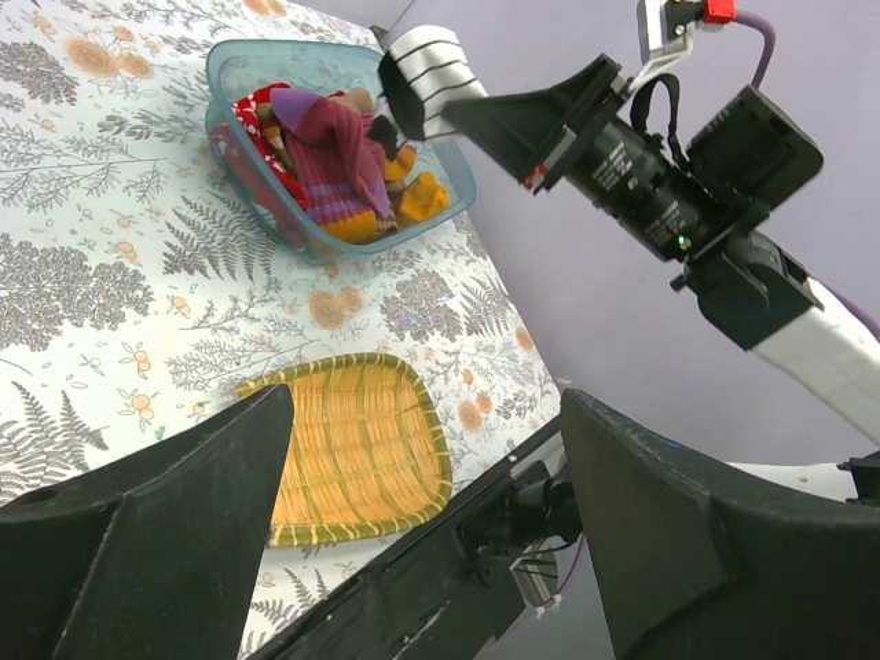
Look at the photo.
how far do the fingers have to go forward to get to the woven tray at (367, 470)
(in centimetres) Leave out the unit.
14.2
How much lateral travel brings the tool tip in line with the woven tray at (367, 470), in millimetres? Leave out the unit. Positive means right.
-57
